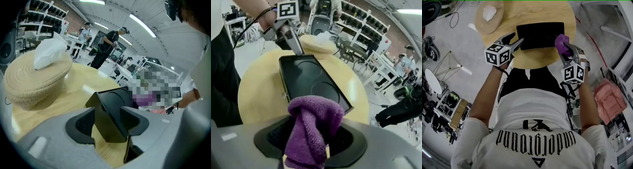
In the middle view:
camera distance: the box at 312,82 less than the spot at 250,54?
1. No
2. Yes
2. Yes

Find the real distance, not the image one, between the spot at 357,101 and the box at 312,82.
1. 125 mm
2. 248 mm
2. 248 mm

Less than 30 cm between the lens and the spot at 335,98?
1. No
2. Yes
2. Yes

